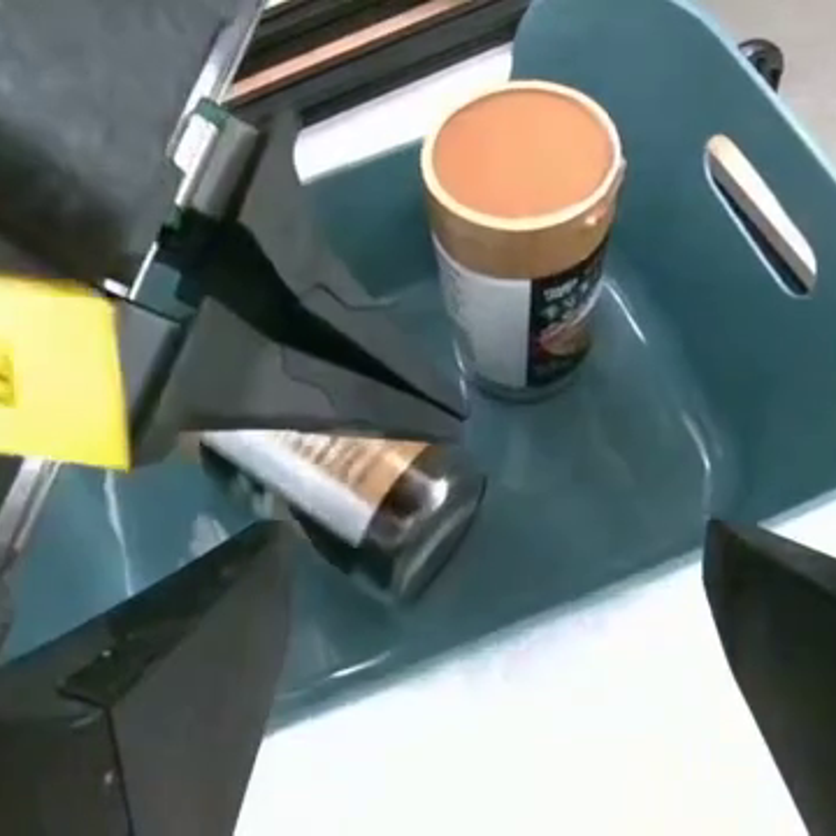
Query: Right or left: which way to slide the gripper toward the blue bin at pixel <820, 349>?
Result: Right.
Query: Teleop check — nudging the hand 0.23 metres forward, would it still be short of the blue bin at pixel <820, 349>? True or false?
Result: False
